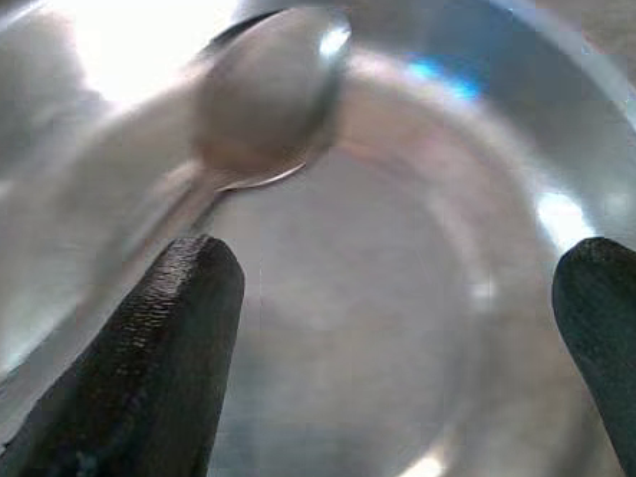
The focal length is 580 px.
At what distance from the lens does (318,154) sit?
0.159 meters

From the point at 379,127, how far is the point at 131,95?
0.071 metres

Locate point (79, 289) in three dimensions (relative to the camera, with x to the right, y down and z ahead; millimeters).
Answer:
(-59, 12, 148)

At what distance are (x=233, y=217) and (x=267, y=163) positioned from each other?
0.018 metres

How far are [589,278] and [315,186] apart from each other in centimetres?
8.0

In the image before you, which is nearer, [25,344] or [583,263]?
[583,263]

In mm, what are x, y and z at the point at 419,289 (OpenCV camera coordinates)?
(26, 13, 147)

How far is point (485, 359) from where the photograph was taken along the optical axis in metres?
0.141

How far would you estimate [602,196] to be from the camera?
0.149m

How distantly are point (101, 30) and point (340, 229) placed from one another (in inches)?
3.60

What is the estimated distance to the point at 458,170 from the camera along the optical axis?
15.6cm

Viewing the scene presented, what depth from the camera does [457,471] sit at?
13.2cm

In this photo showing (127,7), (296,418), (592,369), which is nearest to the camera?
(592,369)

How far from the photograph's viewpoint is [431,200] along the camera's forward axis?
0.154 metres

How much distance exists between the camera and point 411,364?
14.1cm

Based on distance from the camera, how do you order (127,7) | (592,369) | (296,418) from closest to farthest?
(592,369) → (296,418) → (127,7)

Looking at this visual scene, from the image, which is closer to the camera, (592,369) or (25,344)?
(592,369)

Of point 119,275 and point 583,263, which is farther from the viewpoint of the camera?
point 119,275

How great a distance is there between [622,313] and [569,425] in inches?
2.56

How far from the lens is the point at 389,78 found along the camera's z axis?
0.165 metres

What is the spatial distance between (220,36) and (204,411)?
122 millimetres

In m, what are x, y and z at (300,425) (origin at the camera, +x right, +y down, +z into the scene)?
(-0.004, 0.043, 0.135)

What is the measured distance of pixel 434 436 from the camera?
5.32 inches
